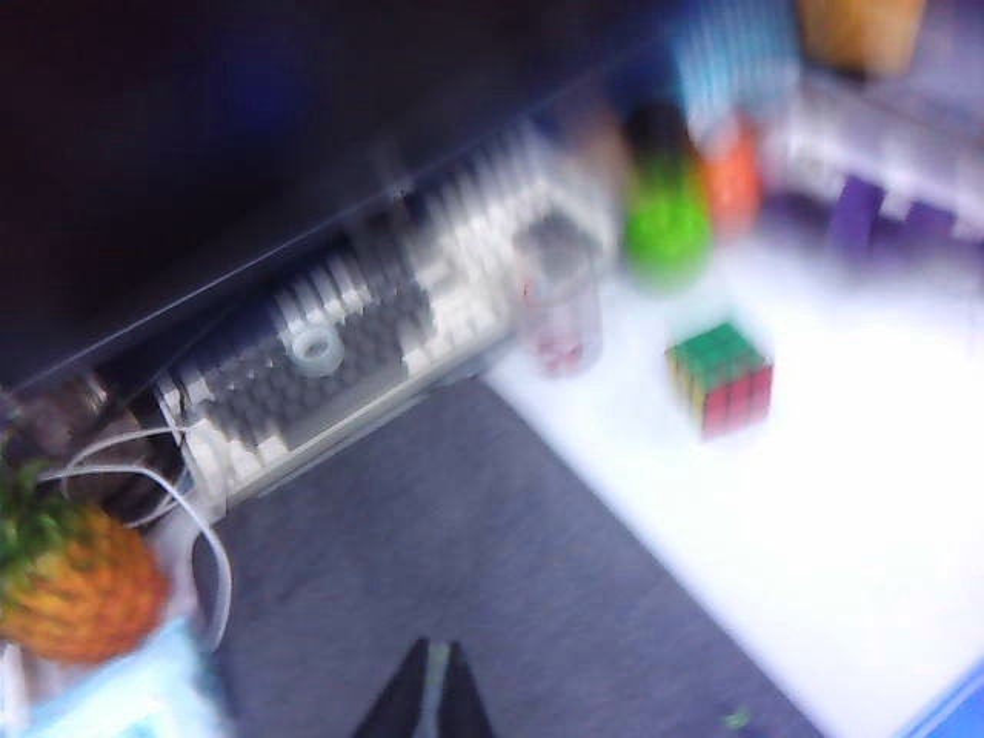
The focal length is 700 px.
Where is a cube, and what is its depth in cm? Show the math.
Pixel: (723, 375)
Edges: (704, 333), (747, 423)
Apparent span = √((747 - 704)² + (423 - 333)²) = 100 px
True span ≈ 7.6 cm
Distance = focal length × true span / apparent span = 700 × 7.6 / 100 = 53.2 cm
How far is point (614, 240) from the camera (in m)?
0.657
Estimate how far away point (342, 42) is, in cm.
46.1
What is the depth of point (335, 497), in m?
0.544
